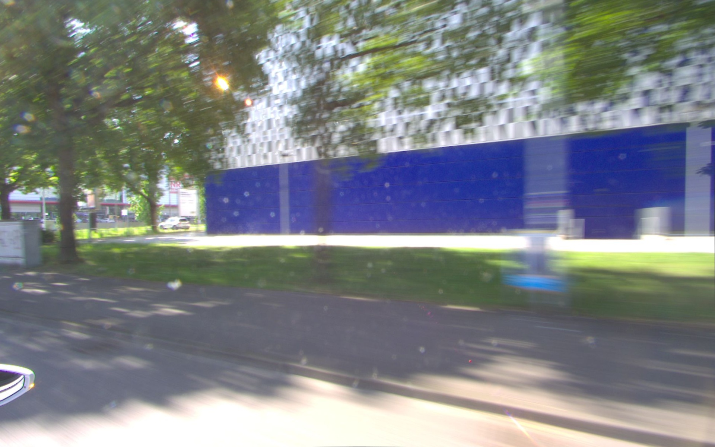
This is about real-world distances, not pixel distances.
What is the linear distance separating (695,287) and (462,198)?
45.7ft

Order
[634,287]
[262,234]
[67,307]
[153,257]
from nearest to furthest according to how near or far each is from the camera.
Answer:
[67,307] < [634,287] < [153,257] < [262,234]

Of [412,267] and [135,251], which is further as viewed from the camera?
[135,251]

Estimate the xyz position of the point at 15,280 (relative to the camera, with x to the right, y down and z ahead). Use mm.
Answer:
(-9398, 1316, 10032)

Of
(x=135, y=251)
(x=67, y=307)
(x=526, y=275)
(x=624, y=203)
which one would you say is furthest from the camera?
(x=624, y=203)

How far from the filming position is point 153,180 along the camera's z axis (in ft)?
49.4

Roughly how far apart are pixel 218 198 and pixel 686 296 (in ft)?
90.8

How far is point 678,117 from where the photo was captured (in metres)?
5.75

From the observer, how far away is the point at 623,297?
607cm

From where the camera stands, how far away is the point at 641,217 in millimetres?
16934

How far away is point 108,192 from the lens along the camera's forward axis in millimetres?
38323

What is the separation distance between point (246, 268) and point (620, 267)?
969 centimetres

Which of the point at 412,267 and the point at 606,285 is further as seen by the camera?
the point at 412,267

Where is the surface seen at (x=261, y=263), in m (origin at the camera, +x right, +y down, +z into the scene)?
(-3.01, 1.00, 11.44)

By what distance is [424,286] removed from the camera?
7407mm

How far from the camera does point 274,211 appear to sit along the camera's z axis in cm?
2597

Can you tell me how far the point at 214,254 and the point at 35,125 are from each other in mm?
6837

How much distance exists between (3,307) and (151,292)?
2380 mm

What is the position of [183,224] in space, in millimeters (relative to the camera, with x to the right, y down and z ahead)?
(-20472, -687, 42897)

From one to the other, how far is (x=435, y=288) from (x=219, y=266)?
23.5 ft

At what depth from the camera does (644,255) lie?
1016cm

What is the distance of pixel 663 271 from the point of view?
8.64 metres

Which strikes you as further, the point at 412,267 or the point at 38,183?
the point at 38,183
